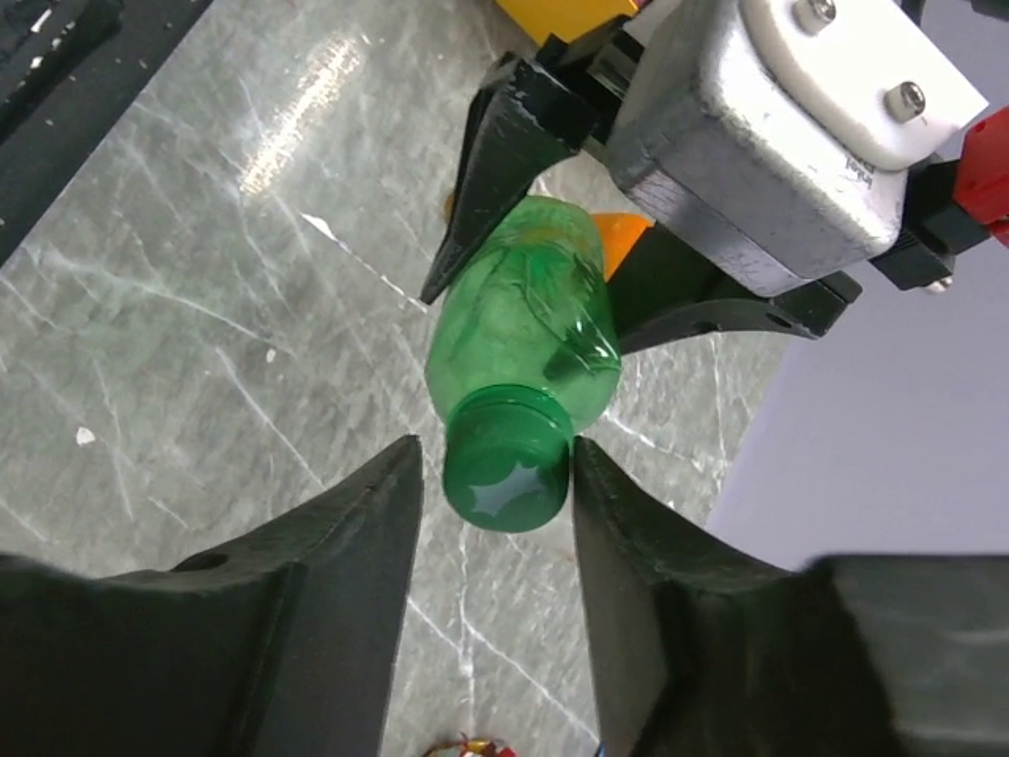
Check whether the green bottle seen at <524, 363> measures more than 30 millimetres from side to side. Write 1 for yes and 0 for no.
1
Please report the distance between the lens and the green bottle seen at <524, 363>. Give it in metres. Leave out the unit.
0.171
